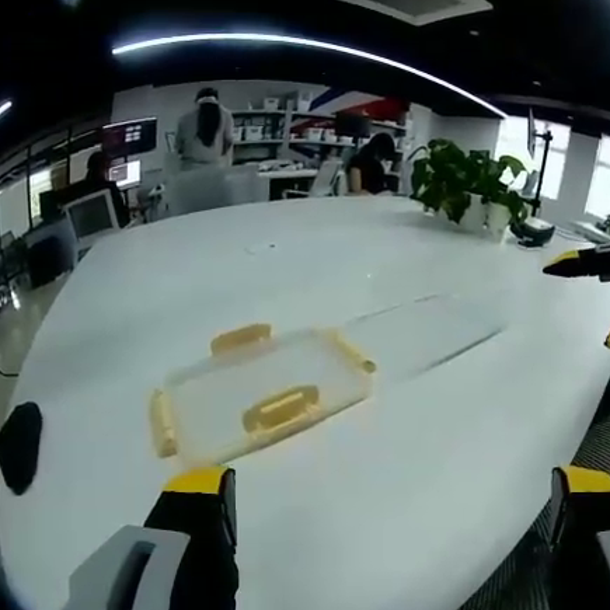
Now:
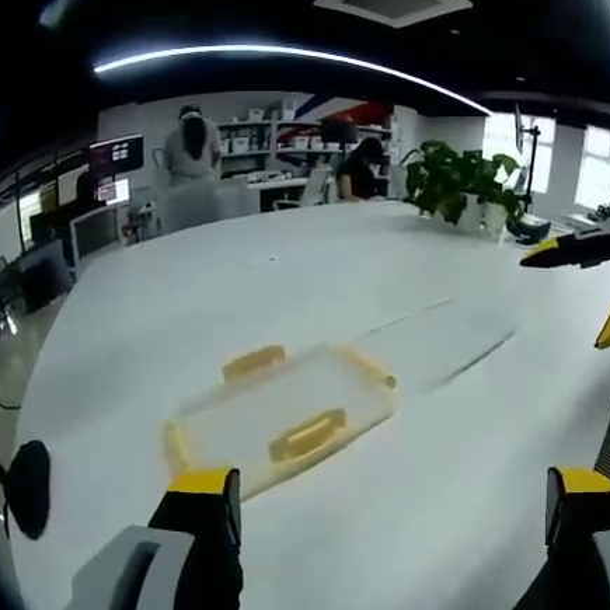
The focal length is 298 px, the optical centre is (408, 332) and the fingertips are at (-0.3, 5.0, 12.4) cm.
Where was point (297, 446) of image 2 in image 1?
[270, 417]
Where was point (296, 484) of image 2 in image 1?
[268, 454]
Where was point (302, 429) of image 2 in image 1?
[274, 401]
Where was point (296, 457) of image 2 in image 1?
[268, 429]
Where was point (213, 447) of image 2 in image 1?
[195, 414]
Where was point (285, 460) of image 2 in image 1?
[257, 430]
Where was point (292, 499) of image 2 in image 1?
[261, 468]
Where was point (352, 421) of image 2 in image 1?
[326, 399]
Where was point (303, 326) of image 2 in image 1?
[297, 310]
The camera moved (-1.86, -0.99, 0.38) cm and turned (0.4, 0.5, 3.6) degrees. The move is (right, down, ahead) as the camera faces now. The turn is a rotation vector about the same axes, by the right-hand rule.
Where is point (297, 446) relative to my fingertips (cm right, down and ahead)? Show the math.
In image 1: (270, 417)
Lens distortion: too large to triangulate
Depth ≈ 17.4 cm
Right of the camera ≈ -7.2 cm
Down from the camera ≈ 7.4 cm
Offset = (right, down, depth) - fingertips = (-7.2, 7.4, 17.4) - (-0.3, 5.0, 12.4) = (-6.9, 2.4, 5.0) cm
Between the fingers? no
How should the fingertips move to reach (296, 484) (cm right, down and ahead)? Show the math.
In image 1: (268, 454)
Lens distortion: too large to triangulate
Depth ≈ 17.4 cm
Right of the camera ≈ -7.6 cm
Down from the camera ≈ 10.3 cm
Offset = (right, down, depth) - fingertips = (-7.6, 10.3, 17.4) - (-0.3, 5.0, 12.4) = (-7.3, 5.3, 5.0) cm
Between the fingers? no
